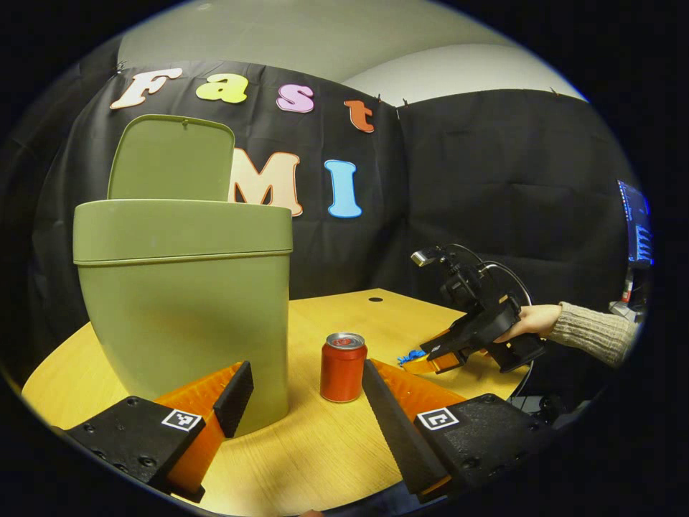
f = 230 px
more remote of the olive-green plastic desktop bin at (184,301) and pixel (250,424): Pixel (250,424)
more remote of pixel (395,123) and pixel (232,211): Pixel (395,123)
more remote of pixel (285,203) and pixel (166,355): Pixel (285,203)
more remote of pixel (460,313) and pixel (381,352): Pixel (460,313)
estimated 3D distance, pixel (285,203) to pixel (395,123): 908 millimeters
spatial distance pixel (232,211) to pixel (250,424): 270 millimeters
